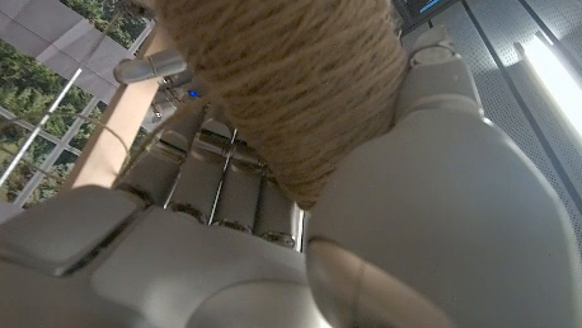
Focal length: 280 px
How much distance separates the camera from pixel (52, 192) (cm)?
Estimated at 43cm.

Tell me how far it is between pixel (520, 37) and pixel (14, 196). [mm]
I'd say 2005mm.

